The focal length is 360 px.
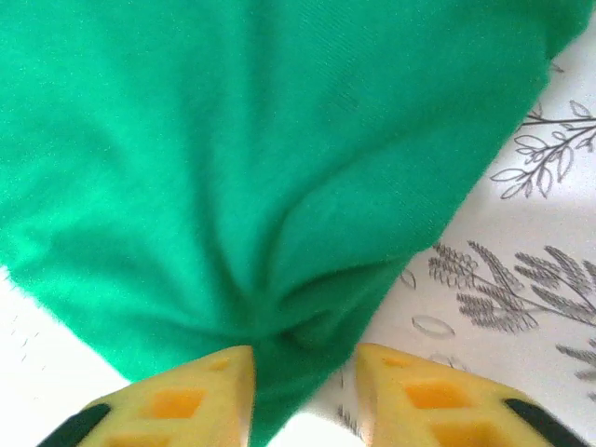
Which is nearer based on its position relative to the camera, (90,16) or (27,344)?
(90,16)

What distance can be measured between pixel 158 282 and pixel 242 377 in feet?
0.128

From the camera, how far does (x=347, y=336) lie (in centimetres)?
10.0

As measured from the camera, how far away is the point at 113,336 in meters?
0.107

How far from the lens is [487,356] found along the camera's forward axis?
98 millimetres

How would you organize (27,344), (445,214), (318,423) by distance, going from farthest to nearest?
(27,344), (318,423), (445,214)

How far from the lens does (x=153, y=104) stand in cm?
9.7

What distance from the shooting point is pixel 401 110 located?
8.9 centimetres

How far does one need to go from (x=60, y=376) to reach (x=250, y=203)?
0.338 feet

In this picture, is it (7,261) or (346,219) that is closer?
(346,219)

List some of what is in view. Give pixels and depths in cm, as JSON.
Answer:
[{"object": "t-shirt", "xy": [233, 140], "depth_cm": 9.6}]

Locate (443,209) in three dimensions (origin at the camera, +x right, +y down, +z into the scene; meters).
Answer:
(0.034, -0.003, 0.087)

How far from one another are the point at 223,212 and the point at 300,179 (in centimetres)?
2.3

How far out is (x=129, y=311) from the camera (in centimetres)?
10.4

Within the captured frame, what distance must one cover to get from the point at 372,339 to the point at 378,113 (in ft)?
0.205

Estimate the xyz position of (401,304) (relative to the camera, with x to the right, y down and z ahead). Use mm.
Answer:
(29, 23, 103)

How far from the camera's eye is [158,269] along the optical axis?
0.102 metres

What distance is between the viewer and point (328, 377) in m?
0.109
